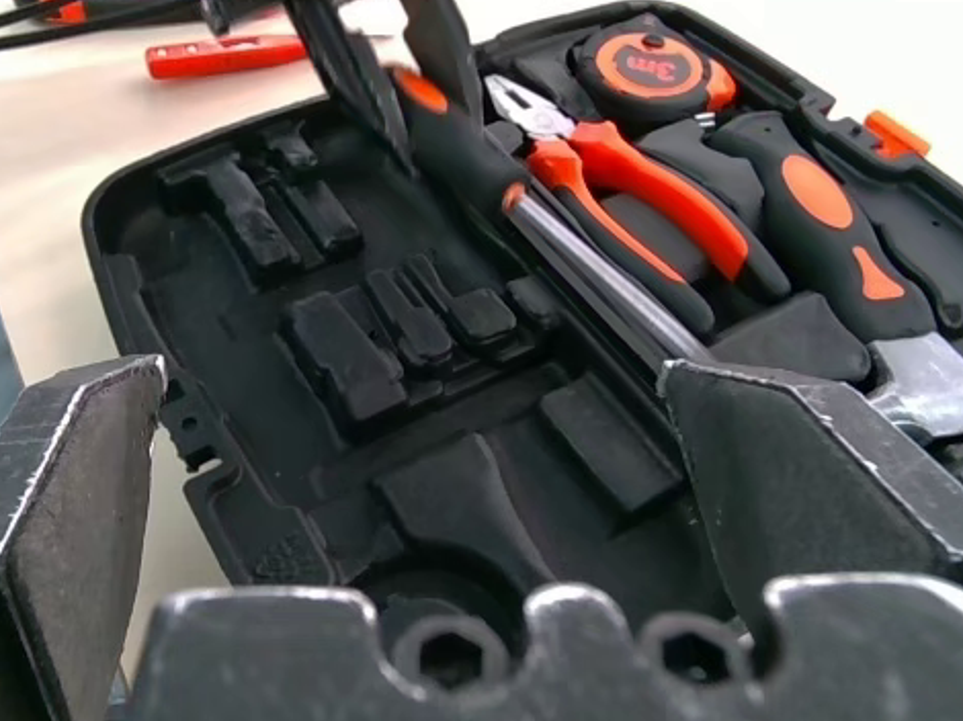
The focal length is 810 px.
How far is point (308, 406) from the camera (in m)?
0.267
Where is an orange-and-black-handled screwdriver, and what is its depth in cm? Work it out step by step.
Position in the image: (818, 230)
Edge pixels: (784, 261), (856, 207)
Span in pixels = √((856 − 784)² + (261 − 207)²) = 90 px
Physical span ≈ 3.3 cm
Depth = focal length × physical span / span in pixels = 810 × 3.3 / 90 = 29.7 cm
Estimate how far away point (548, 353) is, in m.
0.271
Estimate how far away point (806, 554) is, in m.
0.072
